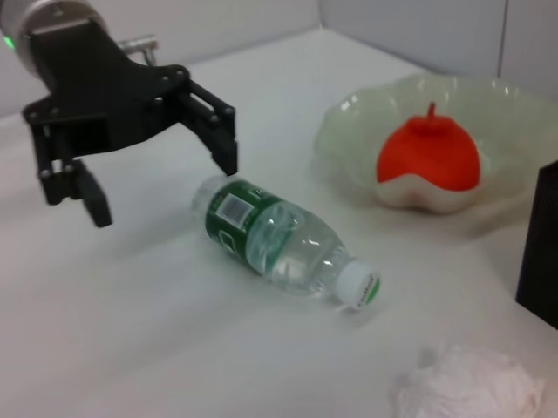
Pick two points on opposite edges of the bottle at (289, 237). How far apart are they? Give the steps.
True size ≈ 5.9 cm
Edge pixels: (263, 275), (308, 212)
Apparent size = √((308 - 263)² + (275 - 212)²) = 77 px
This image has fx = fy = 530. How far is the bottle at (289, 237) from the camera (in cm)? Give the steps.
Distance = focal length × true size / apparent size = 530 × 5.9 / 77 = 40.6 cm
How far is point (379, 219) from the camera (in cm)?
47.3
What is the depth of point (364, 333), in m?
0.370
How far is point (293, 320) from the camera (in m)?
0.389
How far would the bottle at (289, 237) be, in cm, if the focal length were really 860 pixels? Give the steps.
Distance = focal length × true size / apparent size = 860 × 5.9 / 77 = 65.9 cm
